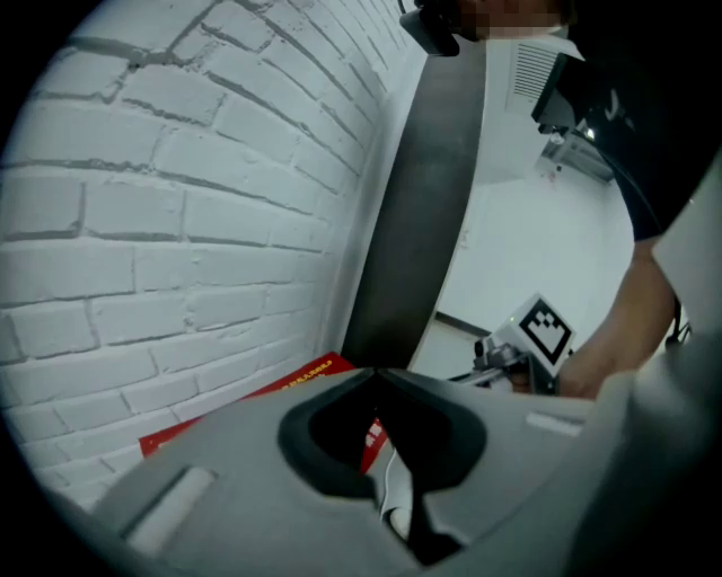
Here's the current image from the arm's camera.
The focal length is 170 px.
the point at x=445, y=356 distance from viewpoint: 205 cm
the point at x=459, y=305 distance from lens: 269 cm
viewer distance to the point at x=464, y=325: 264 cm
